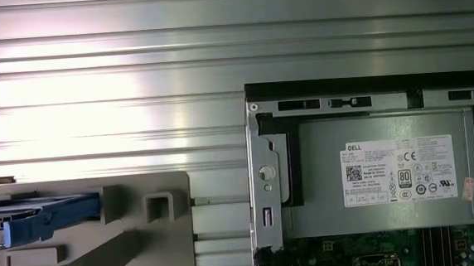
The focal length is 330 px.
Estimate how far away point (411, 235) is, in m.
0.356
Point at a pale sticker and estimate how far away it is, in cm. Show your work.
Location: (403, 170)
Edge pixels: (342, 175), (454, 166)
Apparent size = sqrt((454 - 342)**2 + (175 - 166)**2) = 112 px
Actual size ~ 7.6 cm
Depth = focal length * actual size / apparent size = 330 * 7.6 / 112 = 22.4 cm
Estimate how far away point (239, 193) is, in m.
0.373
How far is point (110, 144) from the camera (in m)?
0.374
